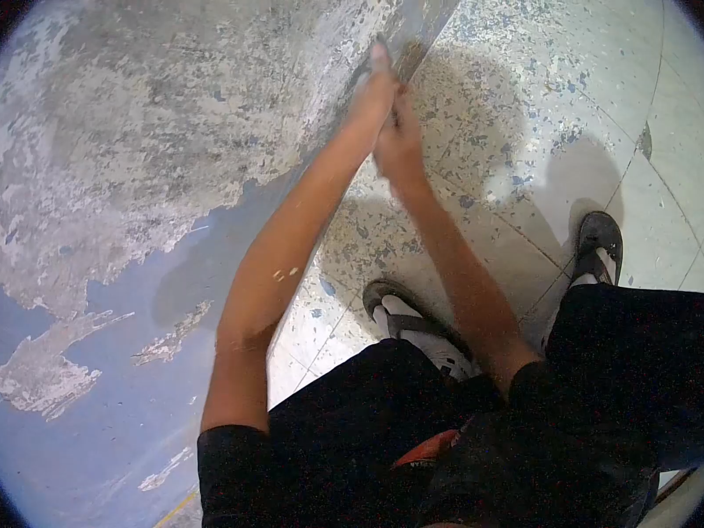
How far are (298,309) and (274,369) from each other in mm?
284

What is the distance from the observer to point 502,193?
15.78 inches

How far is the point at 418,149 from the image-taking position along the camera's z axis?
28.7cm

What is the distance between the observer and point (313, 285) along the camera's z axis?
0.631 m

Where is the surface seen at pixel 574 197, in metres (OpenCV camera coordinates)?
(0.388, -0.119, 0.345)

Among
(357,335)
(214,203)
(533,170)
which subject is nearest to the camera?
(214,203)

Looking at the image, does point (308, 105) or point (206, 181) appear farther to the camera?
point (308, 105)

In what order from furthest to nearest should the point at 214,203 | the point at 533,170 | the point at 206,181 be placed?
the point at 533,170
the point at 214,203
the point at 206,181

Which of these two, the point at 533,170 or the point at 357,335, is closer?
the point at 533,170

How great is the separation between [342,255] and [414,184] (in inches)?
12.11

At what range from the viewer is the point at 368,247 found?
21.35 inches

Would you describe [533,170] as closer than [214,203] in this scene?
No

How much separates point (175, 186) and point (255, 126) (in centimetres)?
9.8

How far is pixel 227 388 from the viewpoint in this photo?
210mm

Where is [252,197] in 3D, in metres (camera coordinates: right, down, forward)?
(-0.118, -0.080, 0.301)

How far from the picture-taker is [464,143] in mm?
403

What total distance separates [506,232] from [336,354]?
0.488 meters

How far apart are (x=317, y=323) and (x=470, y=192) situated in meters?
0.462

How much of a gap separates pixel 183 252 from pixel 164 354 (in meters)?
0.177

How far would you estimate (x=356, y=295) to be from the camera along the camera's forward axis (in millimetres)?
588

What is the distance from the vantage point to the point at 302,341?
0.703 m

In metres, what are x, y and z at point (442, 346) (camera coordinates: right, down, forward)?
(0.174, 0.159, 0.484)

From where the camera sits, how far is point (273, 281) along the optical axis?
0.820 ft
